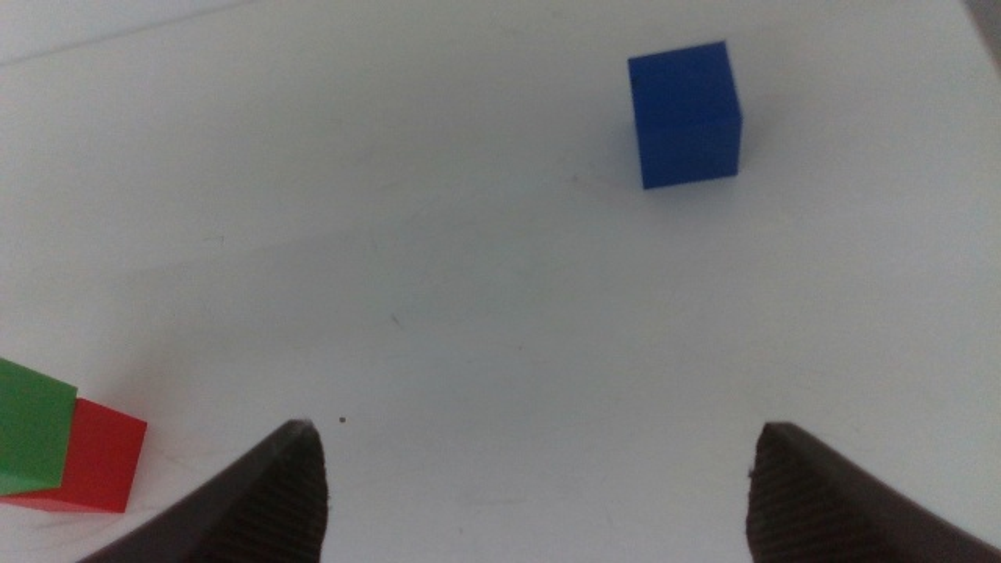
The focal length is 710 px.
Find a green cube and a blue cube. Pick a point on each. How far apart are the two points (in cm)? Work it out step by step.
Green cube: pixel (36, 396), depth: about 33.3 cm
Blue cube: pixel (685, 107), depth: about 36.1 cm
Gap across the image: about 34.3 cm
Depth gap = 36.1 - 33.3 = 2.8 cm
Straight-line distance = sqrt(gap across the image^2 + depth gap^2) = sqrt(34.3^2 + 2.8^2) = 34.4 cm
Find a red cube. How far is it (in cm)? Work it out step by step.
Position in the image: (105, 430)
Edge pixels: (61, 510), (89, 400)
Size in pixels = sqrt((89 - 61)^2 + (510 - 400)^2) = 114 px
Real size: about 5.7 cm
Depth = focal length * real size / size in pixels = 710 * 5.7 / 114 = 35.5 cm
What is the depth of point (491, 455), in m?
0.35
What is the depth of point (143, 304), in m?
0.46
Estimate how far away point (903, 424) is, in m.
0.32
